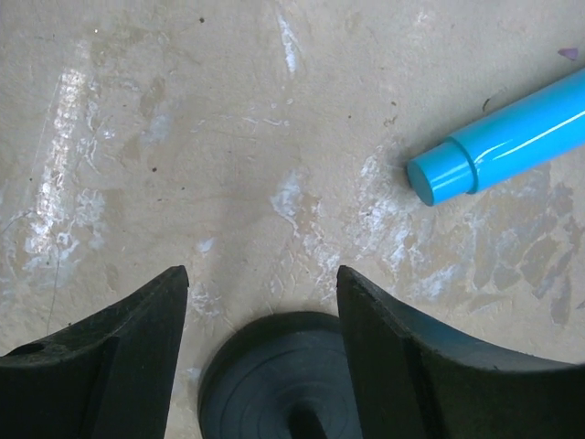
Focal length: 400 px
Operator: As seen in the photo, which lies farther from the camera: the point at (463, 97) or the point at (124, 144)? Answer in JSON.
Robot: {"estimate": "point at (463, 97)"}
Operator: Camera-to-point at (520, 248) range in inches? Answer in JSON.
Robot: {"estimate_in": 9.3}
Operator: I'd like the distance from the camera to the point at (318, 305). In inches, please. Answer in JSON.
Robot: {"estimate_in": 8.7}
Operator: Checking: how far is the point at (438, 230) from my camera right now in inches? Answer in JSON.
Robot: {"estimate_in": 8.8}
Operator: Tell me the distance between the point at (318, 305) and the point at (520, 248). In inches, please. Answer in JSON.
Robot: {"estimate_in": 4.8}
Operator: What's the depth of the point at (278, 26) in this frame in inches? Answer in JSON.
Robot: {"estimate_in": 7.0}
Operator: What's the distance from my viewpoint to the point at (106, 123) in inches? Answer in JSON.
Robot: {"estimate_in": 6.8}
